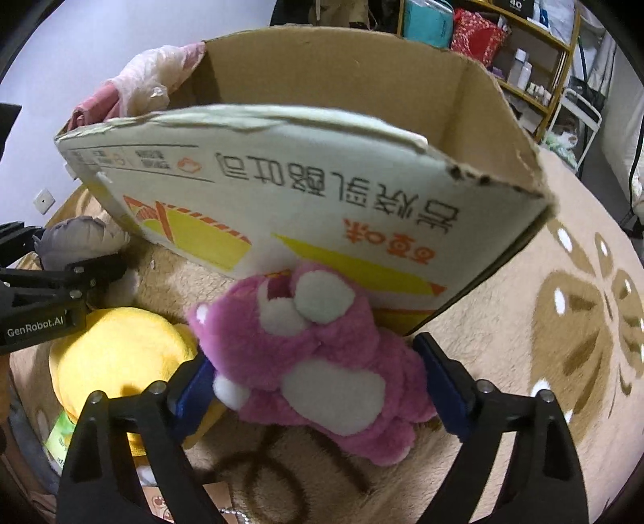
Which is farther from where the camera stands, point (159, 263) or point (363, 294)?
point (159, 263)

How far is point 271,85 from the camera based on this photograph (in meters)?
0.158

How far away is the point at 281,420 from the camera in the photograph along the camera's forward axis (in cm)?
8.5

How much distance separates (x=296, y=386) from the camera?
82 mm

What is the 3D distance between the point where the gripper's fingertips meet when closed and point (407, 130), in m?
0.155

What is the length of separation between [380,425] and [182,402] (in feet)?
0.241

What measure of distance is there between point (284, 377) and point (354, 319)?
0.107 feet

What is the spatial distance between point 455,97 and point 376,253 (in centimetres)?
14.1

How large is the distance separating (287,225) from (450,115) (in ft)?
0.488

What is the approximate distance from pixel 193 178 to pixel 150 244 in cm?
13.2

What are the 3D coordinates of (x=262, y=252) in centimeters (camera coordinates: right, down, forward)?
(-2.2, -0.6, 9.2)

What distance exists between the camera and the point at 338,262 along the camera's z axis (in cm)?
7.8

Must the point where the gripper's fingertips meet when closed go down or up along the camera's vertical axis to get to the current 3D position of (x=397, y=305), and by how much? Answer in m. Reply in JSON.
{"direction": "up", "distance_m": 0.022}

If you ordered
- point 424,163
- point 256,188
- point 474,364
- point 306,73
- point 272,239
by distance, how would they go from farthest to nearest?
point 306,73
point 474,364
point 272,239
point 256,188
point 424,163

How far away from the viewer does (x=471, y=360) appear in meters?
0.116

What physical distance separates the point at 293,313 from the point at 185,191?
2.17 inches

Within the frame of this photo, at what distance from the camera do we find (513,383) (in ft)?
0.348

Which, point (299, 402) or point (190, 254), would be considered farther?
point (190, 254)

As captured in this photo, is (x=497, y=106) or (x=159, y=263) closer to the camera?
(x=497, y=106)

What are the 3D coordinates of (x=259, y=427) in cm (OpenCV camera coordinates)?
(-3.1, 8.0, 10.4)

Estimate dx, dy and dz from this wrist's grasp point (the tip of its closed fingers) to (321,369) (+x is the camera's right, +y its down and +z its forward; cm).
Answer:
(-0.1, 0.0, -4.6)

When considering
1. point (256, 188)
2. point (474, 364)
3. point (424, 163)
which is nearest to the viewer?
point (424, 163)

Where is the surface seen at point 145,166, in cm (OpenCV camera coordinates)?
(-6.0, -3.4, 6.4)

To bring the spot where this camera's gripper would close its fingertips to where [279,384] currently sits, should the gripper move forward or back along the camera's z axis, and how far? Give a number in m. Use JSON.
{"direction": "back", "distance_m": 0.046}

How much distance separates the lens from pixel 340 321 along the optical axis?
0.082 metres

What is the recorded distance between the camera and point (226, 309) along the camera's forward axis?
82mm

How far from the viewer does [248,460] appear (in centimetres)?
9.4
